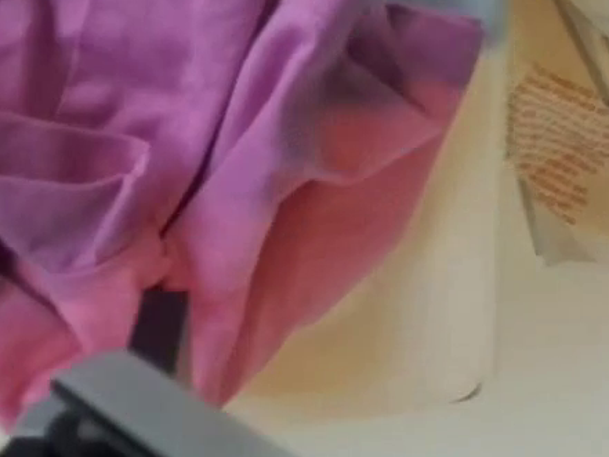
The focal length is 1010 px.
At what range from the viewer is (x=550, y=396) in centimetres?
59.5

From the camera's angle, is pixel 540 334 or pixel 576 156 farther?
pixel 540 334

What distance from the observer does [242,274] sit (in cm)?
26.2

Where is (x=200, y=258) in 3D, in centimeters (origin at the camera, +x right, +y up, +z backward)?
(-2.6, -0.8, -25.7)

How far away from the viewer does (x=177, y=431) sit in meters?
0.104

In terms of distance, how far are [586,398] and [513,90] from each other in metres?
0.234

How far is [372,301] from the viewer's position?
34.6 centimetres

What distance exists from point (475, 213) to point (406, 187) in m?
0.043

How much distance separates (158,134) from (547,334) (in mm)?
365

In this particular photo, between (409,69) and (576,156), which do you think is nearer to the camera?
(409,69)

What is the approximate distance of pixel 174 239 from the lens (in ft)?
0.841

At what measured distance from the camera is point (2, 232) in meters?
0.234

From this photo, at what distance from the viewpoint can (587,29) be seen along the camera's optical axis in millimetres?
400

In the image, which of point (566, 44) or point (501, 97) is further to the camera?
point (566, 44)

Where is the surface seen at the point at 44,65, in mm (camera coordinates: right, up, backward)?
(-64, 40, -247)

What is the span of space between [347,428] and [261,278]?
34.1 centimetres

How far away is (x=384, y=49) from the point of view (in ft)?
0.856
